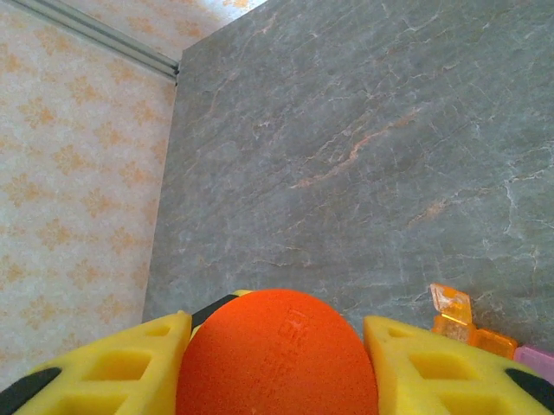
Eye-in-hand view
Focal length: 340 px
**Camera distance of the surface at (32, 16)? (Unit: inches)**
23.8 inches

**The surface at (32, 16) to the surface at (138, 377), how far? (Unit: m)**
0.776 meters

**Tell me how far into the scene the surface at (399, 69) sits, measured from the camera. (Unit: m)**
0.366 meters

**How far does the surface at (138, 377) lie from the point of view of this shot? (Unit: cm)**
6.9 centimeters

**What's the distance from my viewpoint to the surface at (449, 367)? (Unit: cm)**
7.1 centimeters

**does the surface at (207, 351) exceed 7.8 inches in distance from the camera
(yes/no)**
no

